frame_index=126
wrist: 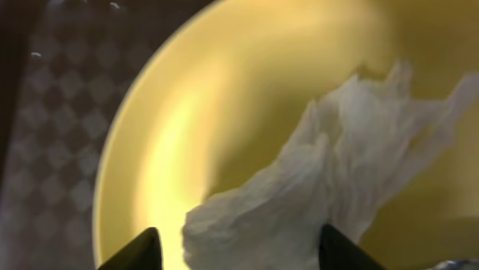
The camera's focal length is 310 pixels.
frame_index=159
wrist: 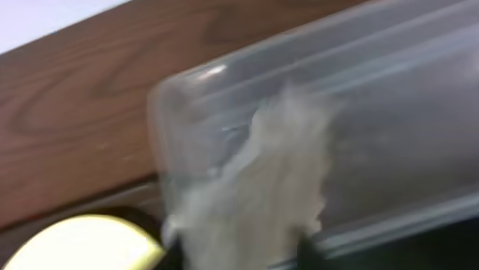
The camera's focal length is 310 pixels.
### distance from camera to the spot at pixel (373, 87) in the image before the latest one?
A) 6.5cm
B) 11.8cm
B) 11.8cm

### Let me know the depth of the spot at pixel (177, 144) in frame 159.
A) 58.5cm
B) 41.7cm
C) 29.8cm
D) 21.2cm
C) 29.8cm

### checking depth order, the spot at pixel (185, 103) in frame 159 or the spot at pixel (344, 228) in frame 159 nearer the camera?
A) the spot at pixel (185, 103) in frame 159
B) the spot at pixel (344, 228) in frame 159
B) the spot at pixel (344, 228) in frame 159

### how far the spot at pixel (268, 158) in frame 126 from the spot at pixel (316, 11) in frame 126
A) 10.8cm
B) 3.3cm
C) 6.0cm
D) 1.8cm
C) 6.0cm

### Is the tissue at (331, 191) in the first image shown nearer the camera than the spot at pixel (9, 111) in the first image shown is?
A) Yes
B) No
A) Yes

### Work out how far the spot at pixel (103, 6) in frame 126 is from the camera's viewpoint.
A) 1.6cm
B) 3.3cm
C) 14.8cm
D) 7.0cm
C) 14.8cm

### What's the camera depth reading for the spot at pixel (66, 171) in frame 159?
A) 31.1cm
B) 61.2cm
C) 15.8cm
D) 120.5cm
A) 31.1cm

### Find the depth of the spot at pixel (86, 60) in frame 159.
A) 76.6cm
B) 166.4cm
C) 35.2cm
C) 35.2cm

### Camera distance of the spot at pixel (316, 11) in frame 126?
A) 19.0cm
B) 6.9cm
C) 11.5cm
C) 11.5cm

